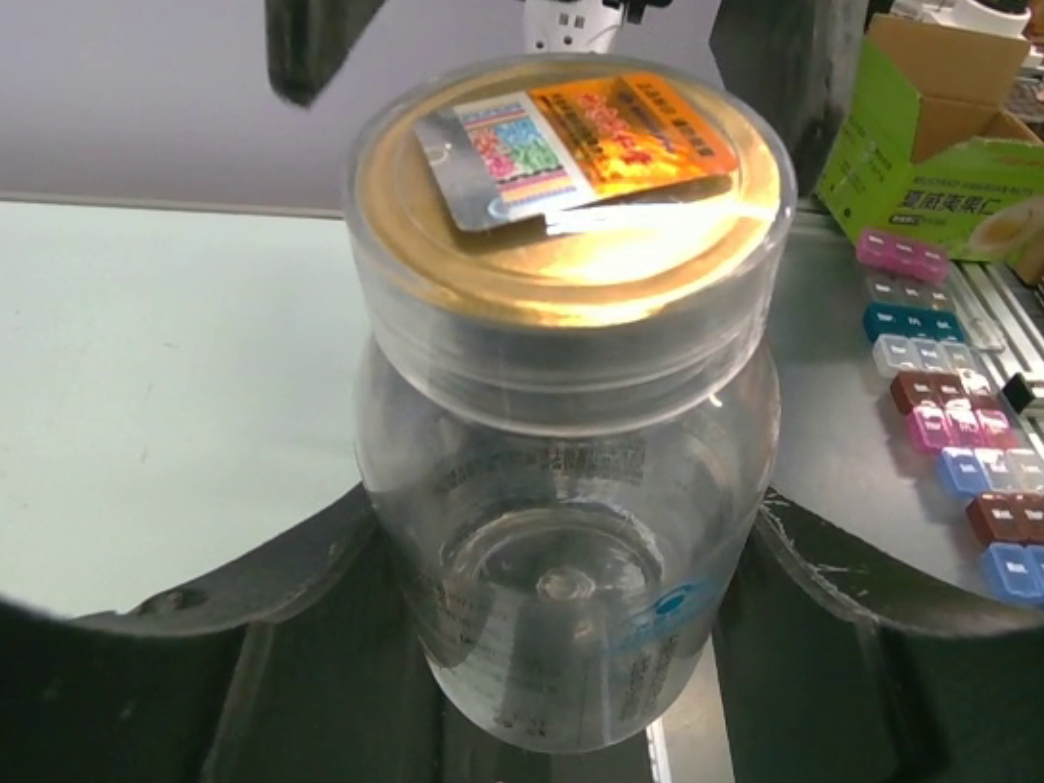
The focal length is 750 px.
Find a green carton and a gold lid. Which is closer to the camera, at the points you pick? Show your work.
Green carton: pixel (931, 164), depth ≈ 70.6 cm
Gold lid: pixel (515, 273), depth ≈ 6.2 cm
Depths: 6.2 < 70.6
Closer to the camera: gold lid
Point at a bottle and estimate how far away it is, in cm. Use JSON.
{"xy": [569, 403], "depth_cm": 6.9}
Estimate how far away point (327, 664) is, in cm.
8.1
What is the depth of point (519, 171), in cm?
6.7
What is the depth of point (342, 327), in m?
0.62
